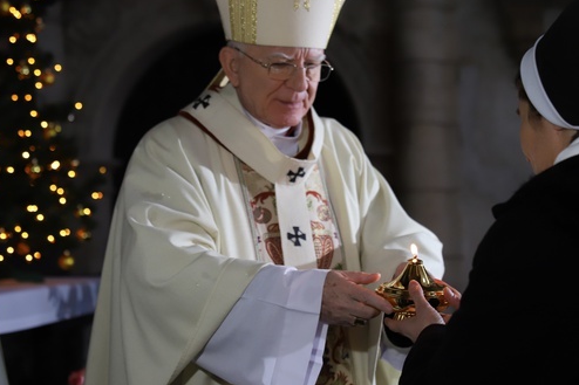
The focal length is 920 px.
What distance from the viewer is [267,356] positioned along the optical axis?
2669 mm

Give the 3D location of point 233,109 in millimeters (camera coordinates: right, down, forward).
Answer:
(-188, -282, 3139)

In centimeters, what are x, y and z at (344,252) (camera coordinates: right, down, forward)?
(19, 21, 317)

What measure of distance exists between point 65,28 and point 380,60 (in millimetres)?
2297

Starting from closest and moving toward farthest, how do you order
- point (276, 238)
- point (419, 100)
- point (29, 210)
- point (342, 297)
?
point (342, 297)
point (276, 238)
point (29, 210)
point (419, 100)

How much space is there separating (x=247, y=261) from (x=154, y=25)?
4.27m

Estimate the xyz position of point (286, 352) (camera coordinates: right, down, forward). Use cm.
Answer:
(-1, 46, 267)

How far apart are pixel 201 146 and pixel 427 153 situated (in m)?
3.22

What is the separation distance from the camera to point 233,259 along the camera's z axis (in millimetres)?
2741

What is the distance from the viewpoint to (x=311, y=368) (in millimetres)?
2696

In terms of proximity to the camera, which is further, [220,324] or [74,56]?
[74,56]

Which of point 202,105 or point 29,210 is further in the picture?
point 29,210

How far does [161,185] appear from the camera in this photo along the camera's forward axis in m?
2.92

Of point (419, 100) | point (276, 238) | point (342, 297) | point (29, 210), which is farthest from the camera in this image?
point (419, 100)

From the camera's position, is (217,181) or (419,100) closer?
(217,181)

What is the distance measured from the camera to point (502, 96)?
19.5 feet

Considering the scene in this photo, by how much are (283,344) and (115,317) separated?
62 centimetres

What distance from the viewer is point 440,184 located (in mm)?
6066

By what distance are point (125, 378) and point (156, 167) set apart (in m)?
0.67

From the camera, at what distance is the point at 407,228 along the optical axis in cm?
320

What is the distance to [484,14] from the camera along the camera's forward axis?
594 cm

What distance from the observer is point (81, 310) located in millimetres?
4738

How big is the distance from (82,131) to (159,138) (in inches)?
151
